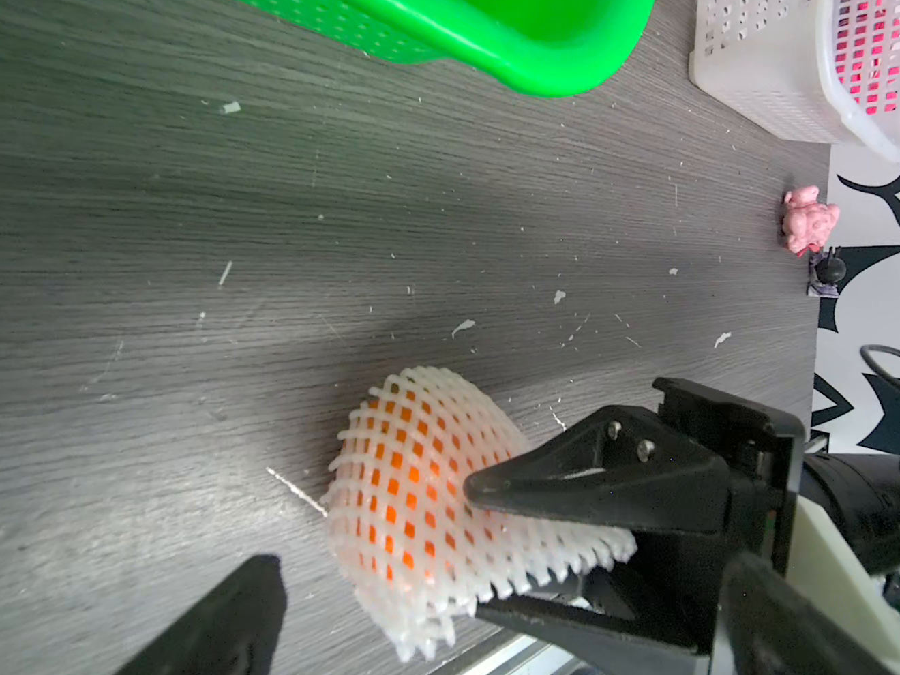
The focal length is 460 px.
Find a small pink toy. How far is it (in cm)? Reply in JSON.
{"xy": [808, 218], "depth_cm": 48.4}
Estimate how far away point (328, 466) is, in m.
0.201
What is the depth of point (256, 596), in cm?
8.8
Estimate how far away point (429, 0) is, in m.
0.108
